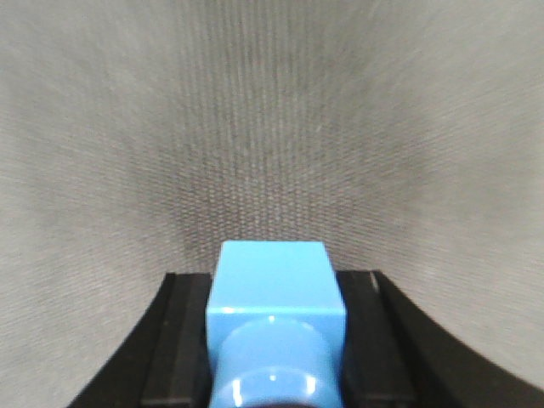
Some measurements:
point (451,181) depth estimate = 0.14 m
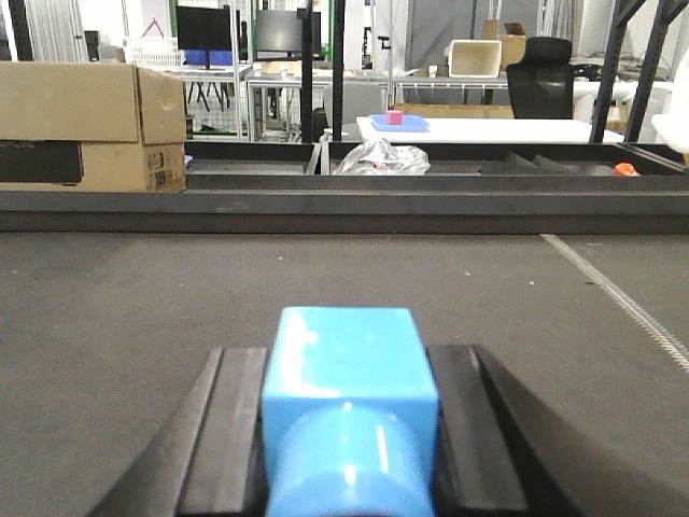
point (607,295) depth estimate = 0.77 m
